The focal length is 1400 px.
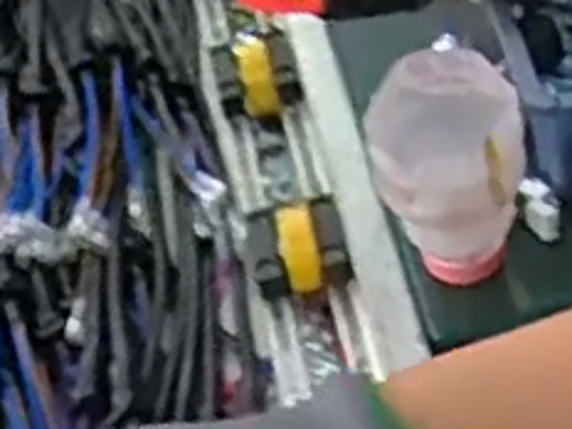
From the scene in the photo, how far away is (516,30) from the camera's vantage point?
681 millimetres

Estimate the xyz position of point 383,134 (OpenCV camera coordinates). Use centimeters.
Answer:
(4.3, -3.6, 61.9)

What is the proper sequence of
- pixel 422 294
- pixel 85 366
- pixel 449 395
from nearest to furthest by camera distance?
pixel 449 395, pixel 422 294, pixel 85 366

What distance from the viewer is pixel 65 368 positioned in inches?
29.45

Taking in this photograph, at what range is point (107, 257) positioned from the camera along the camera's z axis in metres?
0.78

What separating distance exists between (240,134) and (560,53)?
0.23m

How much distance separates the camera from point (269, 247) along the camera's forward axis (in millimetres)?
747

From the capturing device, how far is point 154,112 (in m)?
0.89

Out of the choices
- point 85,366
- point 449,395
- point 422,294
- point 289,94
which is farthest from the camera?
point 289,94

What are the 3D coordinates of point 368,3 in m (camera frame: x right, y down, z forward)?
(0.037, -0.095, 0.624)

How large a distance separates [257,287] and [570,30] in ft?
0.70

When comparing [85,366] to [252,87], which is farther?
[252,87]

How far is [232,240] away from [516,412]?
1.294ft

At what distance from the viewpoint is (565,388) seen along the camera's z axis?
0.42 meters

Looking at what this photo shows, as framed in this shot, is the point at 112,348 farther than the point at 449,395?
Yes

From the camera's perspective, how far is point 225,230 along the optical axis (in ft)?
2.66

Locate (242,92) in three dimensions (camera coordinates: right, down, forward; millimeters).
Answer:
(-26, -75, 856)

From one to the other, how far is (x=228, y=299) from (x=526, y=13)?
23.3 centimetres

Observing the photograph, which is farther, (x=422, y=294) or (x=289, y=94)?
(x=289, y=94)

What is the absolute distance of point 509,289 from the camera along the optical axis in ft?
2.19

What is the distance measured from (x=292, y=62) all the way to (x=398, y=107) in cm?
21.3

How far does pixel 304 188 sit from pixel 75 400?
18.5 centimetres

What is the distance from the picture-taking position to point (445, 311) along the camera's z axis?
661 millimetres
